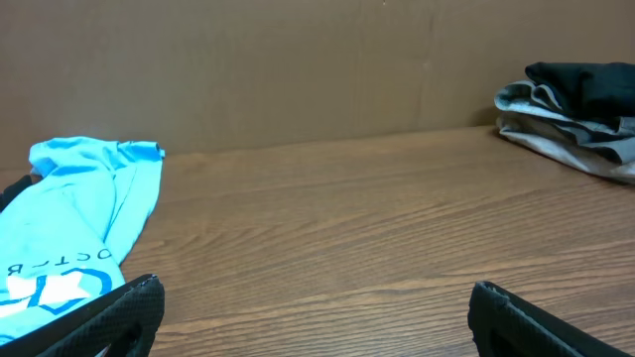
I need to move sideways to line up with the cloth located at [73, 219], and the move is 28.4 cm left.
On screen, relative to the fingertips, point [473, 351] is lower.
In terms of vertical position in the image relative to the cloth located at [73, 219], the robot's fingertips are further down.
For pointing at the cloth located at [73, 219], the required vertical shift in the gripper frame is down.
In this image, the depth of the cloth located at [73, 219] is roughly 37.0 cm.
